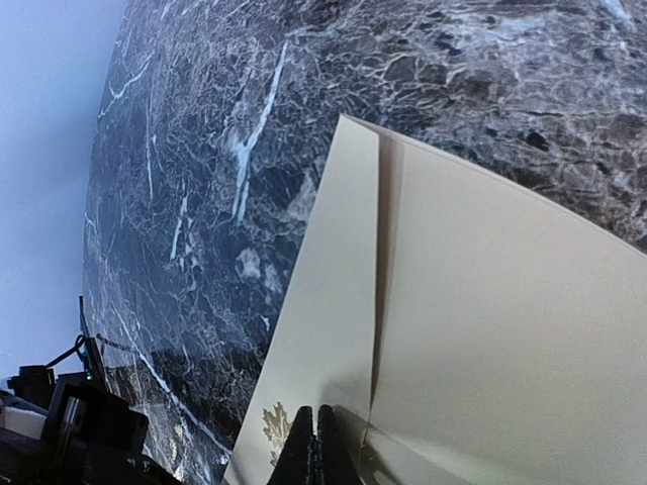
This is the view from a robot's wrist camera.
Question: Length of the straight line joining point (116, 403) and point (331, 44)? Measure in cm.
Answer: 19 cm

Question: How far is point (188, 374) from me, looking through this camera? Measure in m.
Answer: 0.17 m

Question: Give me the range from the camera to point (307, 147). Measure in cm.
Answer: 10 cm

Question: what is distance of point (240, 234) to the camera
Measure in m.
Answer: 0.13 m

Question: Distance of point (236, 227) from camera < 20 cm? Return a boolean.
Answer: true

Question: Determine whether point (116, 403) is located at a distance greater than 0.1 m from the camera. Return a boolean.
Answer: true

